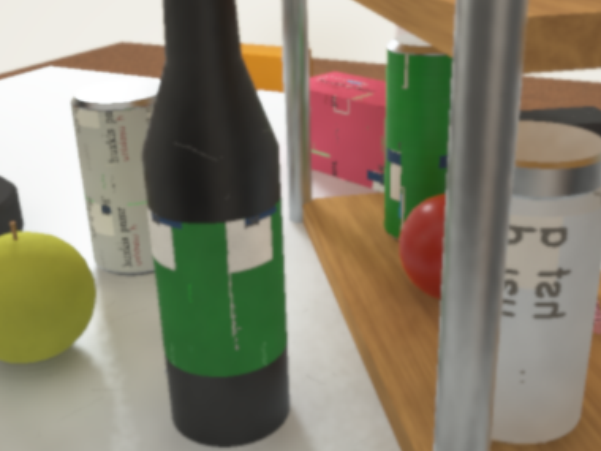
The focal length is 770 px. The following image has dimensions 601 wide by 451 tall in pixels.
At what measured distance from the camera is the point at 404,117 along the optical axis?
0.49 metres

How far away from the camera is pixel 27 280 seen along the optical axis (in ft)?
1.31

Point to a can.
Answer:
(114,171)

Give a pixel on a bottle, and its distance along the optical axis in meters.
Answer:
[214,203], 0.314 meters

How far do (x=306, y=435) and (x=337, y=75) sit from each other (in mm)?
438

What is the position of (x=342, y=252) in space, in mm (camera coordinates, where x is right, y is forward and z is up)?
(28, 516, -18)

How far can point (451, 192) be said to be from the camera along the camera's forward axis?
229mm

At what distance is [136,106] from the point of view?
481mm

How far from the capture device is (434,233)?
16.65 inches

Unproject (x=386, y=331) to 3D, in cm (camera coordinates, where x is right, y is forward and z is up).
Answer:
(4.7, 42.4, -5.8)

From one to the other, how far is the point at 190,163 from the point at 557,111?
0.50m

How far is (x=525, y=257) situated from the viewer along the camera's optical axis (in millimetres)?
294

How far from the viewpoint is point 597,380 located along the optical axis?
0.38 meters

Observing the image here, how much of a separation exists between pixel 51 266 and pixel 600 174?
27.4 centimetres

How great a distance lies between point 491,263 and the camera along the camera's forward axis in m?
0.23
